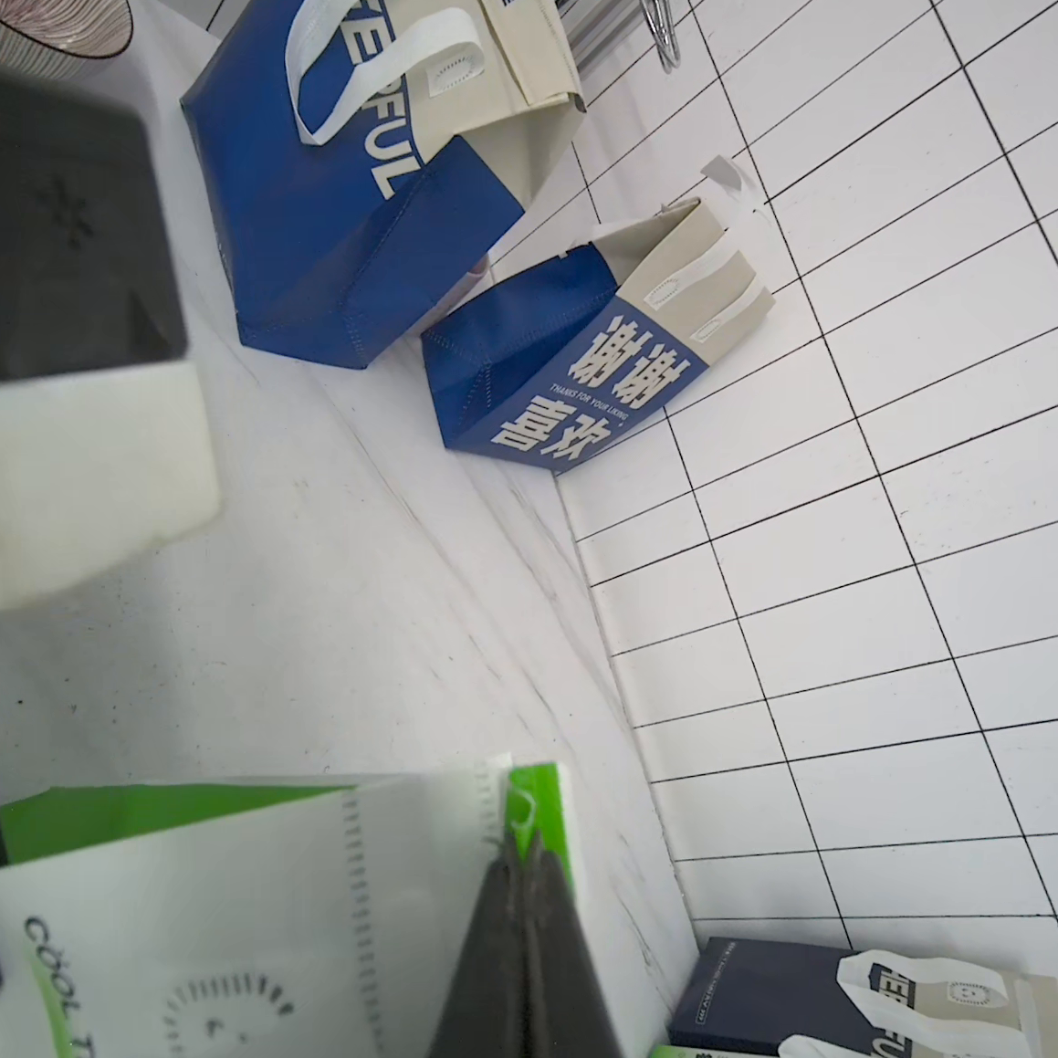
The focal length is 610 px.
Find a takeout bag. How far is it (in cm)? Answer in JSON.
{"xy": [385, 117], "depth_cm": 33.6}
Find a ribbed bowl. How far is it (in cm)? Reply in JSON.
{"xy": [57, 36], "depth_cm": 35.0}
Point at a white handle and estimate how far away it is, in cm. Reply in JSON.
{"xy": [446, 33], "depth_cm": 32.3}
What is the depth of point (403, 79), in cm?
33.2
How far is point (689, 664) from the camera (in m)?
0.65
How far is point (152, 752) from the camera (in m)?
0.30
